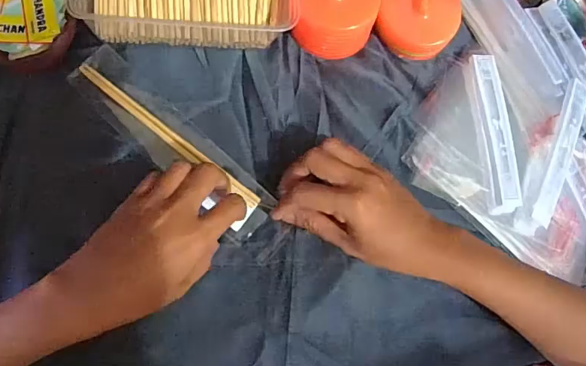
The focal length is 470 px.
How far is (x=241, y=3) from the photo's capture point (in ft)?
1.258

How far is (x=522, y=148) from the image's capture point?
0.430 metres

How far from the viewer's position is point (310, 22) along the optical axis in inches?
15.34

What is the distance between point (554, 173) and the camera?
402mm

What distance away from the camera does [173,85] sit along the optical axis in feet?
1.280

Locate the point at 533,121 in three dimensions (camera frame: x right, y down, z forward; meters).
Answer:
(0.250, -0.056, 0.431)

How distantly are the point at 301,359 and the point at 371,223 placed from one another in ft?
0.381

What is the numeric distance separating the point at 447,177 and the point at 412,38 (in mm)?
134

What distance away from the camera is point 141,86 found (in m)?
0.383

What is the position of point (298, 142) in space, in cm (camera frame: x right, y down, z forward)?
(0.5, -3.5, 39.8)

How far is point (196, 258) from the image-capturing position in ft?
0.970

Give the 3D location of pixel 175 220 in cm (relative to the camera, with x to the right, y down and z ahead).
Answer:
(-7.4, 2.5, 28.8)

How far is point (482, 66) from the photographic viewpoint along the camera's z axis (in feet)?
1.414

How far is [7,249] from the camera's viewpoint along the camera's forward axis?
323 mm
